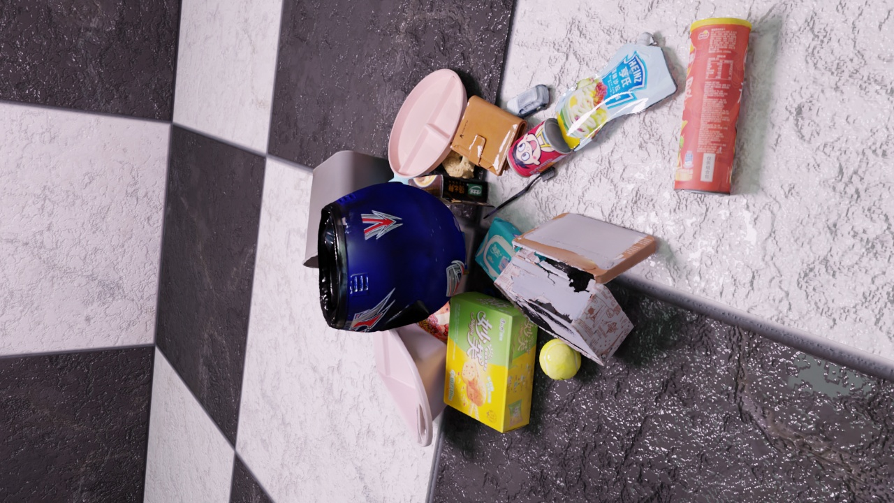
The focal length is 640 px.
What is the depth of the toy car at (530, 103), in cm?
109.4
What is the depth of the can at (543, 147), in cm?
104.7
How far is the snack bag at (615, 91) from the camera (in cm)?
95.6
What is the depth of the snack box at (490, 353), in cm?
112.7
